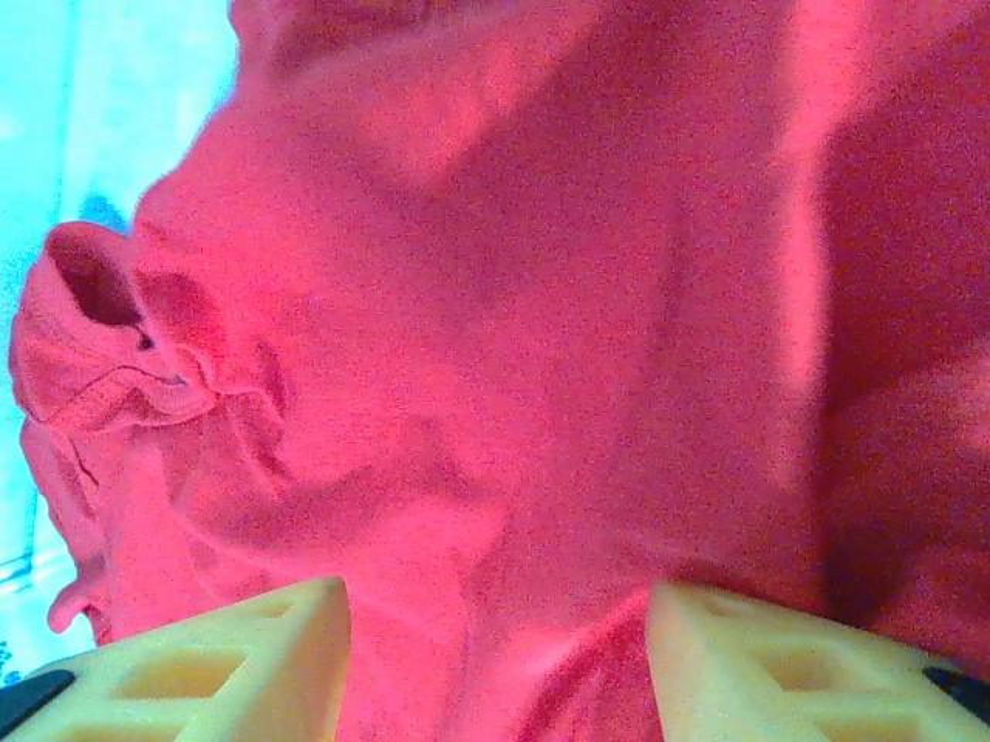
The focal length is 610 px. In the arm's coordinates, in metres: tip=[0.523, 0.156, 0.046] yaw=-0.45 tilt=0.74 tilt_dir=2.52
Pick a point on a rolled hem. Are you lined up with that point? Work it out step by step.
Rolled hem: at (110, 371)
Going straight down, the gripper lands at: (560, 560)
Error right in the picture ≈ -0.204 m
Error up in the picture ≈ -0.010 m, after correcting for the viewing angle (in raw pixels, the point is above the landing spot)
Picture right, in the arm's axes = (cos(yaw), sin(yaw)) = (cos(-0.45), sin(-0.45)) = (0.900, -0.435)
Picture up, in the arm's axes = (-sin(yaw), cos(yaw)) = (0.435, 0.900)
Move = error right × picture right + error up × picture up = -0.204 × (0.900, -0.435) + (-0.010) × (0.435, 0.900) = (-0.188, 0.080) m
Goal = tip + move = (0.523, 0.156) + (-0.188, 0.080) = (0.335, 0.236) m
Distance to move = √((-0.188)² + 0.080²) = 0.204 m
Lined up (within 0.02 m)? 0.204 ≥ 0.02, so no
